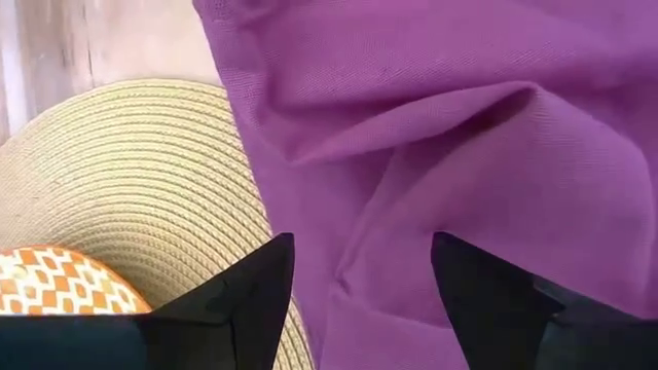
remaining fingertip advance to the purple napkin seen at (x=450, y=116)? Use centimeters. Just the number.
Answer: 2
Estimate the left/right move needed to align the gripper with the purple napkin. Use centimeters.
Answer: 3 to the right
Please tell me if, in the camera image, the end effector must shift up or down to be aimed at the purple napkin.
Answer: up
